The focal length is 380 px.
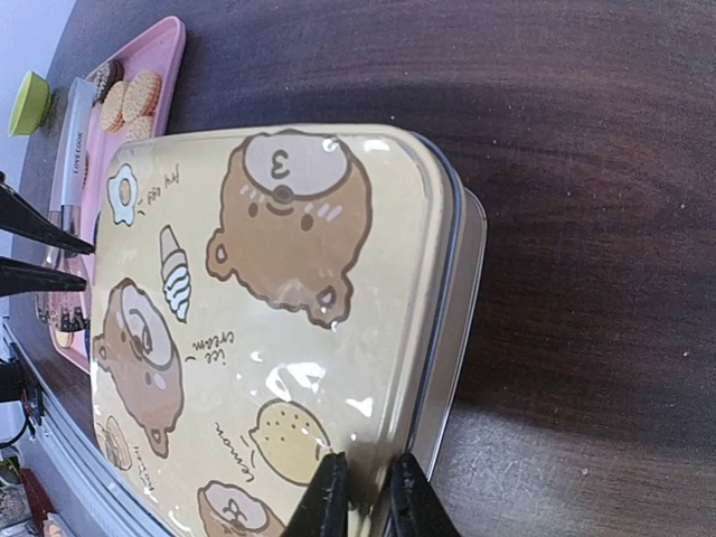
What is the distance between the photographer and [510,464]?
0.132 metres

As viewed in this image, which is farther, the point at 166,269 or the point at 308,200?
the point at 166,269

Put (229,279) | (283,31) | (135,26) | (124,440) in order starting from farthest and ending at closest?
(135,26) → (283,31) → (124,440) → (229,279)

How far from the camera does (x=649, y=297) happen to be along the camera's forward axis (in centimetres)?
11.3

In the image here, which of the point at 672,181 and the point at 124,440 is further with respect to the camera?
the point at 124,440

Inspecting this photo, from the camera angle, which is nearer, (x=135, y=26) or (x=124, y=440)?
(x=124, y=440)

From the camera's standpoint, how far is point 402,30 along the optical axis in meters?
0.162

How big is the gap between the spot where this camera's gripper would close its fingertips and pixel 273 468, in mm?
36

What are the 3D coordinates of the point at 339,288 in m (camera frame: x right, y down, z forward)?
(-0.006, 0.006, 0.096)

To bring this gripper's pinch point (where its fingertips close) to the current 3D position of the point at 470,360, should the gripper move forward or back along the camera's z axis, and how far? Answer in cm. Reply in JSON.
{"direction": "forward", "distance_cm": 5.0}

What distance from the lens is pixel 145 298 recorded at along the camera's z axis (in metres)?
0.144

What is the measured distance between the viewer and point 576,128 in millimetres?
127

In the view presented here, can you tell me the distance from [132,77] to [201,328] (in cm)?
29.2

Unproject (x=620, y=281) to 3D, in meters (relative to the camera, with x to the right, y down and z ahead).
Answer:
(0.095, 0.006, 0.118)

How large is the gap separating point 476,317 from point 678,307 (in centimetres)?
8.2

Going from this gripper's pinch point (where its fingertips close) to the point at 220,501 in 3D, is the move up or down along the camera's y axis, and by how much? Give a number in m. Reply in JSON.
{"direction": "down", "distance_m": 0.038}

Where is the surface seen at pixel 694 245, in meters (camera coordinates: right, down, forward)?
(0.124, -0.008, 0.105)

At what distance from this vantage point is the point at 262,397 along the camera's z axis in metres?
0.110

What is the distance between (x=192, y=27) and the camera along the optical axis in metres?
0.242

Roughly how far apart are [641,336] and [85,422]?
462 millimetres

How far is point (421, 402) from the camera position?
90mm

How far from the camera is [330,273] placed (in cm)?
9.8

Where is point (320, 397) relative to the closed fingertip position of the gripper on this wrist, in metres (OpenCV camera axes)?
(-0.013, -0.019, 0.006)

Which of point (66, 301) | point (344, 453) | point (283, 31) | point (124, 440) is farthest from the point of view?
point (66, 301)

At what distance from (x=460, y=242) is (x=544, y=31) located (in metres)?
0.119

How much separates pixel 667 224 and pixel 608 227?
0.99 inches

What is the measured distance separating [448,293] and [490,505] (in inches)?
4.35
